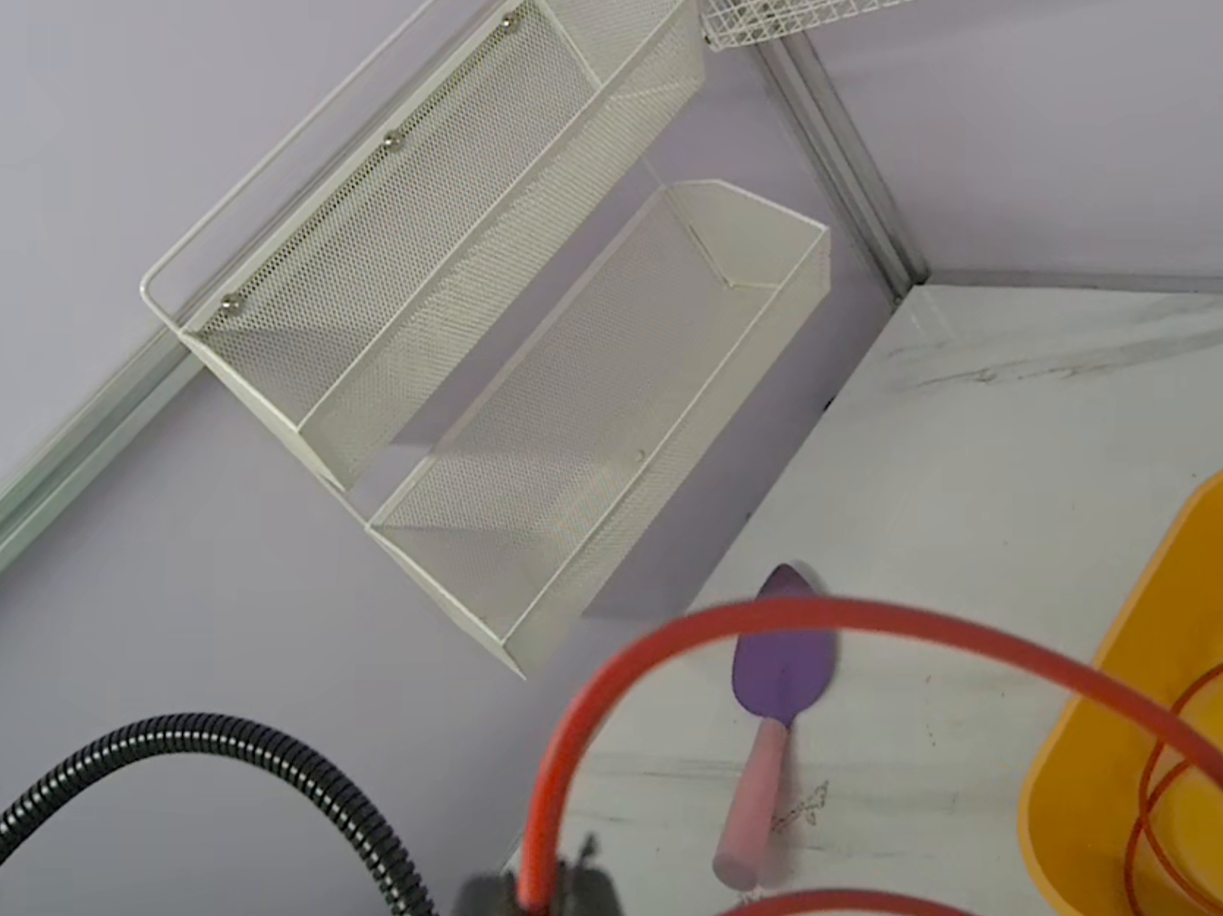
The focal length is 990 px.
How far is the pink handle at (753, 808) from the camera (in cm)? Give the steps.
Actual size ≈ 9.9 cm
Opposite edges: (731, 887), (778, 722)
Size in the image = √((778 - 731)² + (887 - 722)²) = 172 px
Depth = focal length · actual size / size in the image = 990 · 9.9 / 172 = 57.0 cm
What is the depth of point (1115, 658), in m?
0.460
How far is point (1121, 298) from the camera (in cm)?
69.5
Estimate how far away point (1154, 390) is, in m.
0.623
